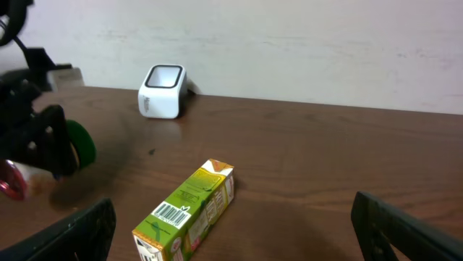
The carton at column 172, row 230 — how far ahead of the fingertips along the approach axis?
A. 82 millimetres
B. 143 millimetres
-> A.
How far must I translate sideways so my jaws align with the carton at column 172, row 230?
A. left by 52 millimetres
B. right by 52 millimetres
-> A.
